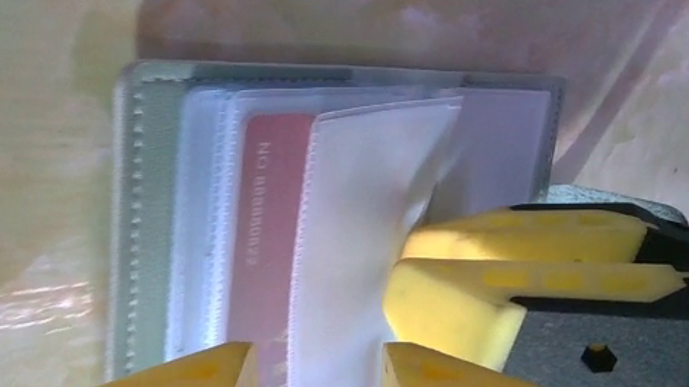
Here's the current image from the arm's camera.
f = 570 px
Compared with the red credit card at pixel x=268, y=201, the jaws are further to the right in the image.
The horizontal direction the card holder at pixel x=144, y=216 must move in the image to reach the red credit card at pixel x=268, y=201 is right.
